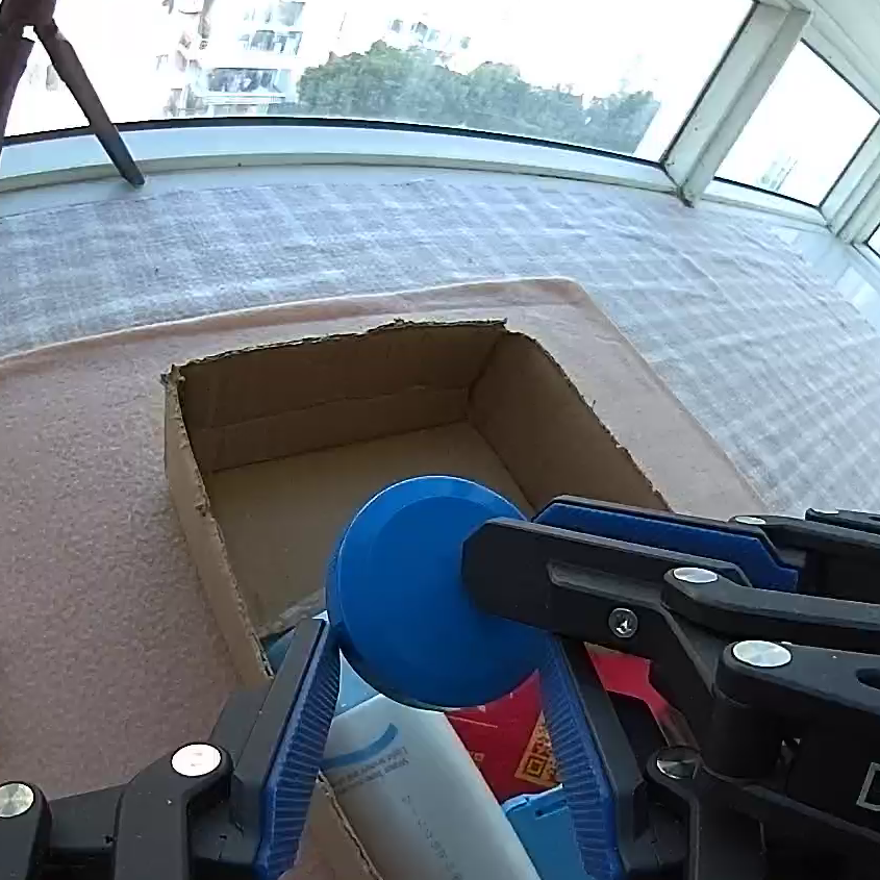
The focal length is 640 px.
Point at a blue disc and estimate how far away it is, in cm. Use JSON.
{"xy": [415, 634], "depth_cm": 11.1}
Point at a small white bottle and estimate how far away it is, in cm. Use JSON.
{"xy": [403, 776], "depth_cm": 16.0}
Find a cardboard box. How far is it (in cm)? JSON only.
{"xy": [281, 442], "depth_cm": 27.3}
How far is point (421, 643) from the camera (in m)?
0.111
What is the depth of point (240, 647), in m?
0.191
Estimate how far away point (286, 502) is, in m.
0.267
